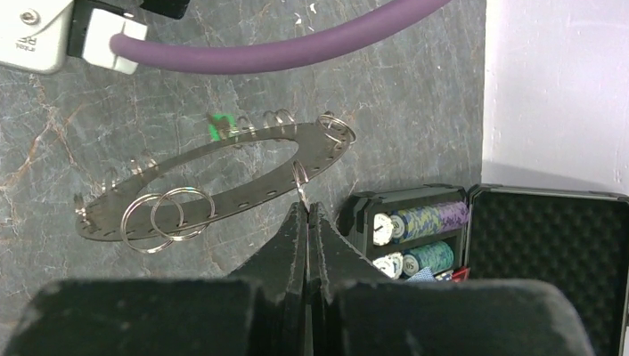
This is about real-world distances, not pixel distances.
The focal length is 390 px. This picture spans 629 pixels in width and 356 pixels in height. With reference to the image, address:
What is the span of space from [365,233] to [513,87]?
0.396 m

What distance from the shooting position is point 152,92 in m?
0.330

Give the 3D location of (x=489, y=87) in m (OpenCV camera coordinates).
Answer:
(0.295, -0.153, 0.645)

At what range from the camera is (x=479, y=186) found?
0.553 meters

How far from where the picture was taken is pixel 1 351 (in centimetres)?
29.2

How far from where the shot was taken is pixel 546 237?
1.780 feet

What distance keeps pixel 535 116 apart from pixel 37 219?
2.161 ft

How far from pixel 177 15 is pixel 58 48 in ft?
0.251

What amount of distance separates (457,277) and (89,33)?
536mm

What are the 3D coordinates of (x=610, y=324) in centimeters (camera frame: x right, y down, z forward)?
(39.9, 19.7, 52.2)

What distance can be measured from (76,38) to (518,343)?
0.519ft

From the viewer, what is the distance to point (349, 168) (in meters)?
0.479

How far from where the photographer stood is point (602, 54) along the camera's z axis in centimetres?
52.6

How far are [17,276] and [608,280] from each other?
0.664 metres

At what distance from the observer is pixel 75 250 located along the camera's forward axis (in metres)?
0.312

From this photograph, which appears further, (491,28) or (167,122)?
(491,28)

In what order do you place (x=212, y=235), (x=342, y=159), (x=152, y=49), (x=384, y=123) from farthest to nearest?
(x=384, y=123)
(x=342, y=159)
(x=212, y=235)
(x=152, y=49)

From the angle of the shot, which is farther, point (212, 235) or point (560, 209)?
point (560, 209)

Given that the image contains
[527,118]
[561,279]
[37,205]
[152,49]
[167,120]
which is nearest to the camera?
[152,49]

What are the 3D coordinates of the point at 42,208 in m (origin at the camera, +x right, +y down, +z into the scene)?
(-0.210, 0.024, 0.295)

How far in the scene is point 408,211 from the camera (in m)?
0.465

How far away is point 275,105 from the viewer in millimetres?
404

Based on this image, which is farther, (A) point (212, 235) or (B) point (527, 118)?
(B) point (527, 118)
